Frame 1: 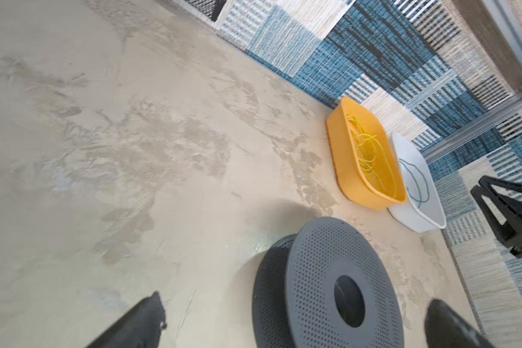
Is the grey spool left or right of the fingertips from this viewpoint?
right
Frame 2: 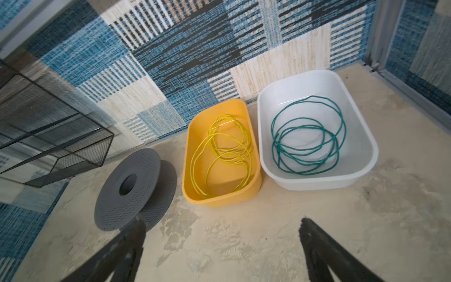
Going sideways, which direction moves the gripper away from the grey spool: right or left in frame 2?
right
